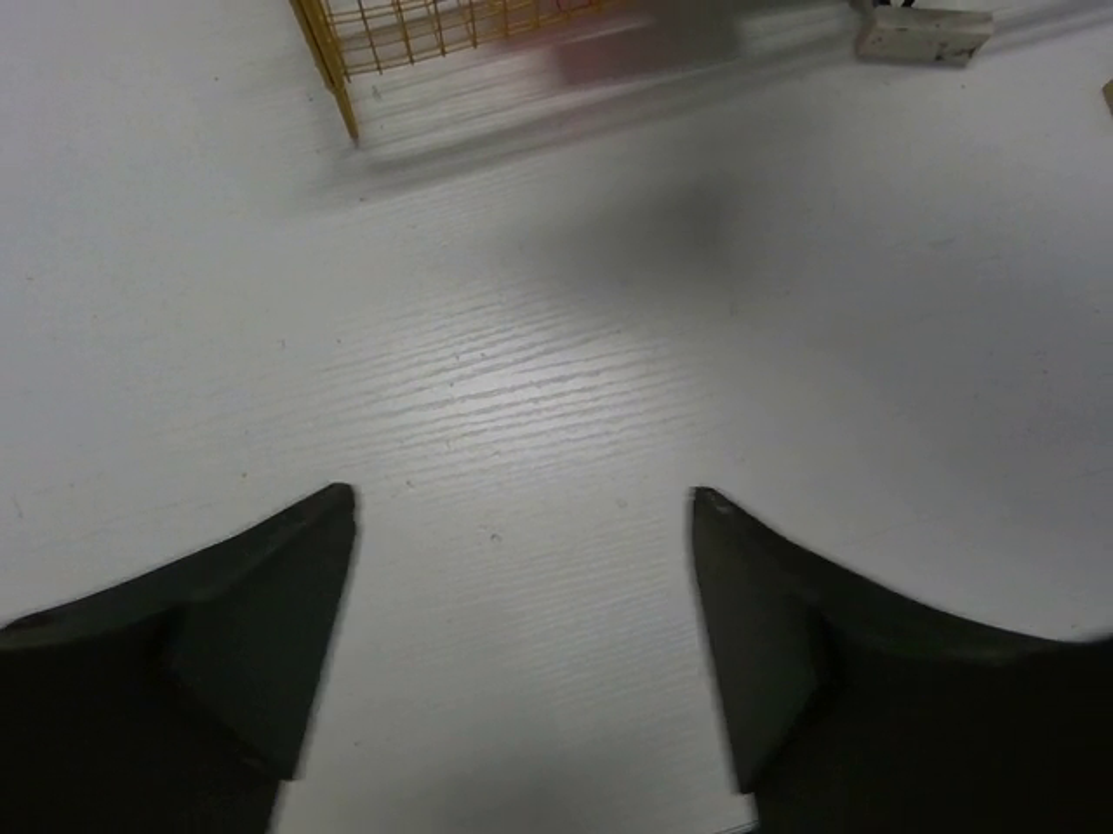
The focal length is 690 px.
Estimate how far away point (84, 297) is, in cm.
30.0
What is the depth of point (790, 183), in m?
0.312
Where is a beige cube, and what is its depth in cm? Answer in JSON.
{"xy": [922, 35], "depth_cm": 30.8}
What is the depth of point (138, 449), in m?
0.288
